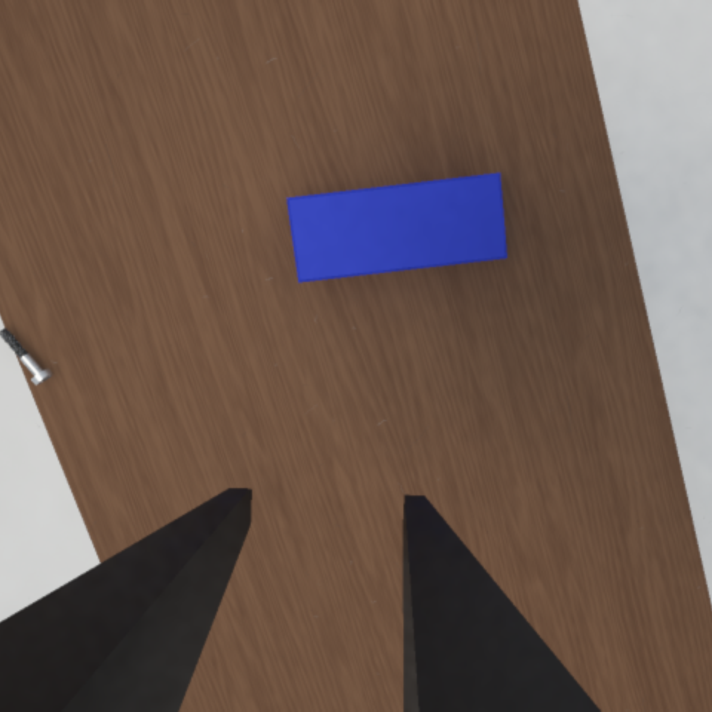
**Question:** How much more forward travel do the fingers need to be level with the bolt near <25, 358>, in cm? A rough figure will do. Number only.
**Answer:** 21

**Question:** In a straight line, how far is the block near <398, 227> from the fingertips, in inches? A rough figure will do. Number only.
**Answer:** 8

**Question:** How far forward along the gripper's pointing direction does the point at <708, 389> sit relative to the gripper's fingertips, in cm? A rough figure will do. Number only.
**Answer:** 22

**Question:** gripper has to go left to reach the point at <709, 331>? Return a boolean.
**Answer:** False

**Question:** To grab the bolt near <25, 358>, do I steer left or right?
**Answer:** left

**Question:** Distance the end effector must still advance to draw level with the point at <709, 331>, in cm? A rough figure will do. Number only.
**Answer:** 23

